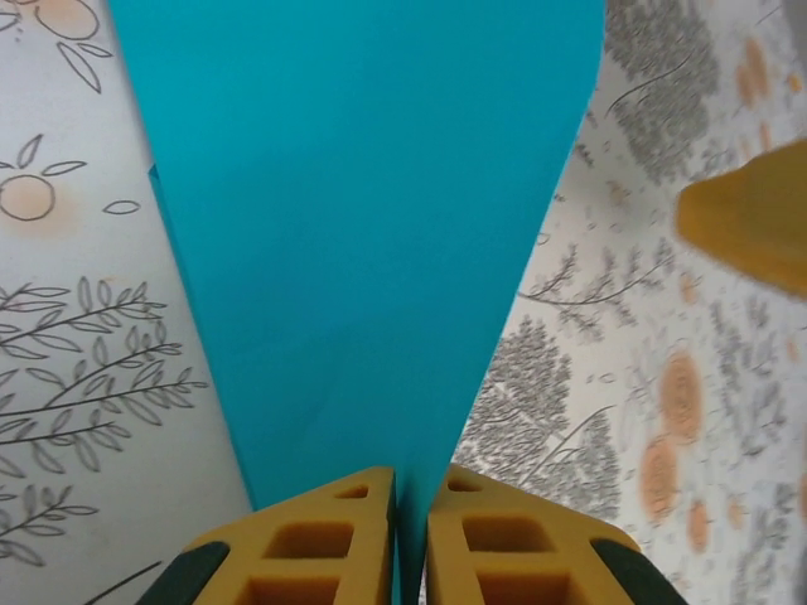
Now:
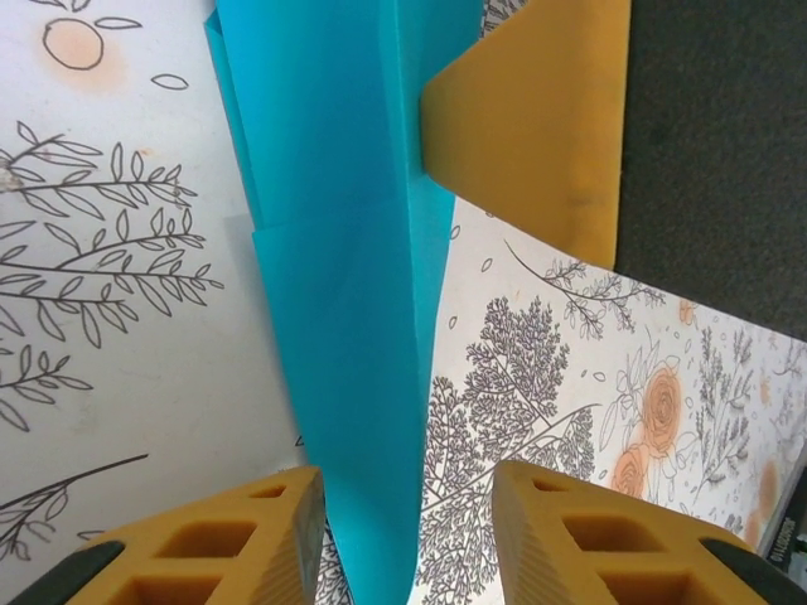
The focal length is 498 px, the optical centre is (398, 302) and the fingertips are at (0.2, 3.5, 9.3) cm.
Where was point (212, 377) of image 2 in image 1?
[211, 473]
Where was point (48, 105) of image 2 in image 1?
[12, 260]
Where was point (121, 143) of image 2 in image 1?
[85, 276]
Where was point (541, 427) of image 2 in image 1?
[555, 443]
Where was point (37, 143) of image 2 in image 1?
[7, 297]
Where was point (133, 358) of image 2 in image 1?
[131, 473]
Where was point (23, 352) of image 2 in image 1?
[26, 493]
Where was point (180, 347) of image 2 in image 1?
[176, 452]
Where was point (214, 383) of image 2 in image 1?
[215, 478]
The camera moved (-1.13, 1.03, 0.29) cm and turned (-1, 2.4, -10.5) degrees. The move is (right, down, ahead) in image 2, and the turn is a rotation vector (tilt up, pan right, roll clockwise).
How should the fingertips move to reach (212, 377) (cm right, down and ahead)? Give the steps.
Match in image 1: (211, 473)
Lens distortion: small
Corrected for the turn = (211, 473) rotated by (1, -2.4, 10.5) degrees = (160, 427)
Parallax in x = 160 − 212 = -52 px
Pixels from centre = 160 − 398 = -238 px
Depth = (focal length × move right − pixels from centre × move ahead) / parallax = (498 × (-1.13) − (-238) × 0.29) / (-52) = (-562.74 − (-69.02)) / (-52) = -493.72 / (-52) = 9.5 cm
Right of the camera = (x − centre x) × depth / focal length = (212 − 398) × 9.5 / 498 = -3.5 cm
Down from the camera = (y − centre y) × depth / focal length = (377 − 302) × 9.5 / 498 = 1.4 cm
From the fingertips = (right, down, depth) − fingertips = (-3.5, 1.4, 9.5) − (0.2, 3.5, 9.3) = (-3.7, -2.1, 0.2) cm
Between the fingers? no
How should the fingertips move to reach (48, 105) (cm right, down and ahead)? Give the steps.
Match in image 1: (12, 260)
Lens distortion: small
Corrected for the turn = (12, 260) rotated by (1, -2.4, 10.5) degrees = (-8, 175)
Parallax in y = 175 − 105 = 70 px
Pixels from centre = 175 − 302 = -127 px
Depth = (focal length × move down − pixels from centre × move ahead) / parallax = (498 × 1.03 − (-127) × 0.29) / 70 = (512.94 − (-36.83)) / 70 = 549.77 / 70 = 7.9 cm
Right of the camera = (x − centre x) × depth / focal length = (48 − 398) × 7.9 / 498 = -5.6 cm
Down from the camera = (y − centre y) × depth / focal length = (105 − 302) × 7.9 / 498 = -3.1 cm
From the fingertips = (right, down, depth) − fingertips = (-5.6, -3.1, 7.9) − (0.2, 3.5, 9.3) = (-5.8, -6.6, -1.4) cm
Between the fingers? no
